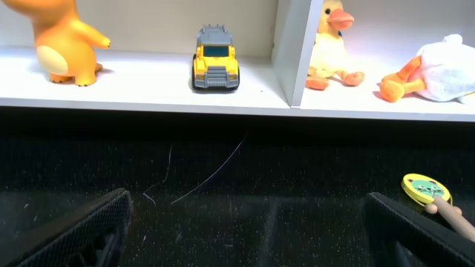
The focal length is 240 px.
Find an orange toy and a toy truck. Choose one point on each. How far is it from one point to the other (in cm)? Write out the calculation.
Orange toy: pixel (67, 38), depth ≈ 28.3 cm
Toy truck: pixel (215, 73), depth ≈ 29.8 cm
Difference across the image ≈ 18.0 cm
Depth difference = 29.8 - 28.3 = 1.5 cm
Distance = √(difference across the image² + depth difference²) = √(18.0² + 1.5²) = 18.1 cm
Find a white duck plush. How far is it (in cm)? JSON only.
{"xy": [438, 75], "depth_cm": 29.8}
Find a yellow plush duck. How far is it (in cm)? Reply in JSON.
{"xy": [329, 53], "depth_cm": 33.8}
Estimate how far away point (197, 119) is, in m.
0.44
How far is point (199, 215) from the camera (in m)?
0.27
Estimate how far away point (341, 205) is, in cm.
29.1
